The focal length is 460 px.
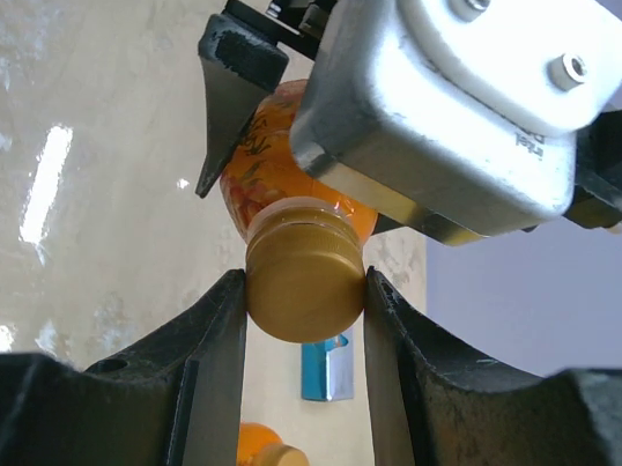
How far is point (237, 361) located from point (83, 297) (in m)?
0.33

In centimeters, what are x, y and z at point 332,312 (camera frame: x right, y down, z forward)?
(0.7, 2.6, 14.6)

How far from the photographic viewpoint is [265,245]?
0.458 ft

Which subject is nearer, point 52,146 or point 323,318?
point 323,318

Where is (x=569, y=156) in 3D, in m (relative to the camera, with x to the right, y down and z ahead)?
(0.040, -0.012, 0.070)

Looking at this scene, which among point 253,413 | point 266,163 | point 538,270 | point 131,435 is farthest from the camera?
point 538,270

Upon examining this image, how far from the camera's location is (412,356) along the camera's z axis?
0.08 meters

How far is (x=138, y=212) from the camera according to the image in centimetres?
43.4

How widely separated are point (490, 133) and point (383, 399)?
0.201 feet

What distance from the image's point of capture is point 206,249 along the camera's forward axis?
18.93 inches

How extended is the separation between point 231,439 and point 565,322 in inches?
25.24

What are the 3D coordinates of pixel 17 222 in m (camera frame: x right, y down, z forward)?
(-0.235, -0.008, 0.361)

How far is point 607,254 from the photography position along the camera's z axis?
61.1cm

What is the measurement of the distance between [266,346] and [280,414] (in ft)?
0.26

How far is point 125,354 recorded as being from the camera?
0.267 feet

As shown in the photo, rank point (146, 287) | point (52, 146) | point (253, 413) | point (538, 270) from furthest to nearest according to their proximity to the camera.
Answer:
point (538, 270), point (253, 413), point (146, 287), point (52, 146)

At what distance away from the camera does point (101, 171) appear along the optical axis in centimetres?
41.5

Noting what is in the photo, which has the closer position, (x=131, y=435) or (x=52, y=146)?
(x=131, y=435)

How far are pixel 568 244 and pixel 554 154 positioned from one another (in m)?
0.67

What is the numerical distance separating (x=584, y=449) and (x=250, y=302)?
0.12 meters

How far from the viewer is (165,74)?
0.48 m

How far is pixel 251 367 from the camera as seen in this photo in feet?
1.63

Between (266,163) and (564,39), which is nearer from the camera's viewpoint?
(564,39)
